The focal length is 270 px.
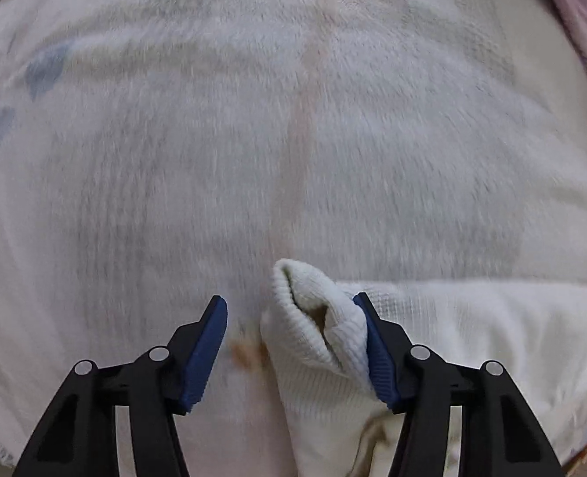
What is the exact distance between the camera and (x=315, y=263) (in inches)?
4.82

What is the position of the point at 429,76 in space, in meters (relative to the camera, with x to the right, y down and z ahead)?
(0.079, -0.093, 0.121)

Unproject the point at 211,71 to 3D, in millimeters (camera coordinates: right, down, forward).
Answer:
(-43, -87, 116)

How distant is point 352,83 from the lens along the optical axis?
0.119 metres

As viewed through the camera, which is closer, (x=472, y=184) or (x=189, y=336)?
(x=189, y=336)

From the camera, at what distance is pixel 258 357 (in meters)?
0.126

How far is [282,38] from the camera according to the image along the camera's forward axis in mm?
116

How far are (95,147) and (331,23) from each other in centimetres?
15.2

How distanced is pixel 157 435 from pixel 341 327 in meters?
0.071

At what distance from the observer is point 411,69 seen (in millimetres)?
120

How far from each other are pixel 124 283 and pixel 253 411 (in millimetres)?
99

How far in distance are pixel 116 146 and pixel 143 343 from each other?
0.357ft

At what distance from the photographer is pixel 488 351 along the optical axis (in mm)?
120

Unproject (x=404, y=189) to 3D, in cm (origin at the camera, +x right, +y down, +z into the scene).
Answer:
(5.3, -2.3, 11.9)

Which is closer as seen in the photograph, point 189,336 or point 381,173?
point 189,336

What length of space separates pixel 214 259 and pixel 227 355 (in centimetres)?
5.0

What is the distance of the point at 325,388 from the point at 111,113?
0.188 meters

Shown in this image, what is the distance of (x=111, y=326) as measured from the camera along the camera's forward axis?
12.2cm

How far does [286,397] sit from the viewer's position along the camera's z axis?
0.394ft

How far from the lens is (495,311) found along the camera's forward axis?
0.120m

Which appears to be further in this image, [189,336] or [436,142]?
[436,142]
